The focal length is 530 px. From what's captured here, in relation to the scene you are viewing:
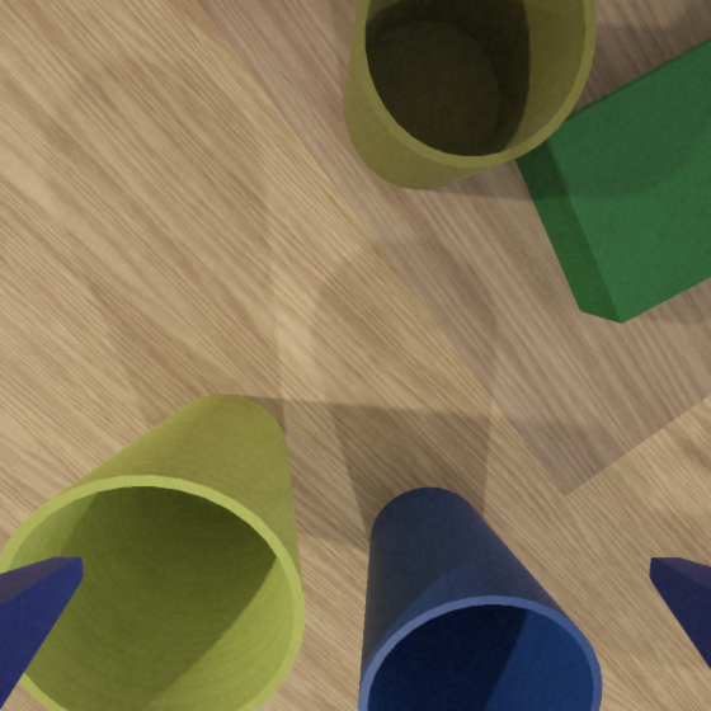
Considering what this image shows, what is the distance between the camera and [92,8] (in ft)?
0.67

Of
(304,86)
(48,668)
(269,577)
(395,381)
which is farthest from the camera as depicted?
(395,381)

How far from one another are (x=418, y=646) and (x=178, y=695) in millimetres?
110

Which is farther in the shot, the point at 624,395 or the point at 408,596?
the point at 624,395

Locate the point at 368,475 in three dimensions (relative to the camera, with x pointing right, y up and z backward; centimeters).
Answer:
(0.6, -5.7, -25.3)

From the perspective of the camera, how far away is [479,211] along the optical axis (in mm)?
228

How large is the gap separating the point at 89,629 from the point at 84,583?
0.55 inches

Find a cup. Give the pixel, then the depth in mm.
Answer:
(174, 569), 206 mm

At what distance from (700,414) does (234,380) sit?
0.732 ft

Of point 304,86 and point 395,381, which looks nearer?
point 304,86

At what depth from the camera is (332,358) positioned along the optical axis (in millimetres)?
239

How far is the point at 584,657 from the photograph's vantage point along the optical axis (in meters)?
0.17

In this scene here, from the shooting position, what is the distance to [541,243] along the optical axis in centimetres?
23.3

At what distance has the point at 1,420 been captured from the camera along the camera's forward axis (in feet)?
0.78

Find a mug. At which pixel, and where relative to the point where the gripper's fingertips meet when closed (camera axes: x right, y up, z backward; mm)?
(461, 83), offset (41, 150, -111)

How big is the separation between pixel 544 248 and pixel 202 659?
0.21 meters

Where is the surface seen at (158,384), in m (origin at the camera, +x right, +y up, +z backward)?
(-0.089, -0.013, -0.237)

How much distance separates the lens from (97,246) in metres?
0.22

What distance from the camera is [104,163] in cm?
21.5
